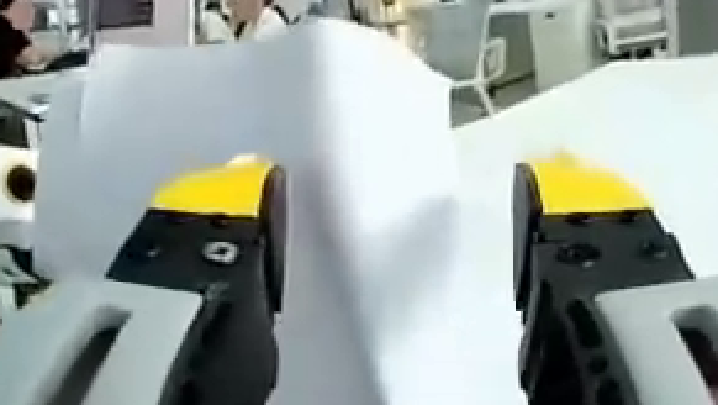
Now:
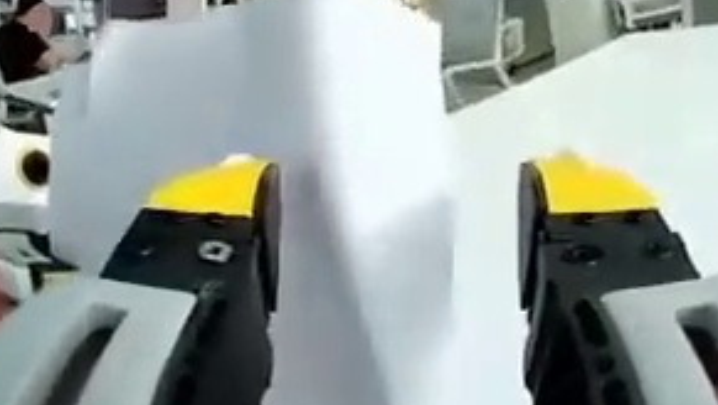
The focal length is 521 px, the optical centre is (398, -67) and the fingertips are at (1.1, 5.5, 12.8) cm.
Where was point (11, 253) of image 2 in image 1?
out of view
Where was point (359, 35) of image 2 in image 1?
[363, 55]
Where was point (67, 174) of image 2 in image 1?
[52, 193]
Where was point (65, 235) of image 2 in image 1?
[47, 253]
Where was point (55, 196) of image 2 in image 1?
[40, 212]
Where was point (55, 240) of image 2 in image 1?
[38, 258]
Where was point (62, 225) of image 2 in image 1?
[46, 241]
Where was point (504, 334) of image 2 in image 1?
[501, 341]
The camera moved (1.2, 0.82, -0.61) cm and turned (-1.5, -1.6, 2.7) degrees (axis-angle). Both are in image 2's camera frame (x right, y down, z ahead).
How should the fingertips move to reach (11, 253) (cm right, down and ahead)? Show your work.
Match in image 1: out of view, so can't triangulate
Depth ≈ 17.9 cm
Right of the camera ≈ -20.8 cm
Down from the camera ≈ 17.1 cm
Offset = (right, down, depth) - fingertips = (-20.8, 17.1, 17.9) - (1.1, 5.5, 12.8) = (-21.9, 11.6, 5.1) cm
Between the fingers? no
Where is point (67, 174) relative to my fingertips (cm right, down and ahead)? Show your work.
Match in image 1: (52, 193)
Lens distortion: too large to triangulate
Depth ≈ 22.3 cm
Right of the camera ≈ -18.4 cm
Down from the camera ≈ 13.4 cm
Offset = (right, down, depth) - fingertips = (-18.4, 13.4, 22.3) - (1.1, 5.5, 12.8) = (-19.5, 7.9, 9.5) cm
Between the fingers? no
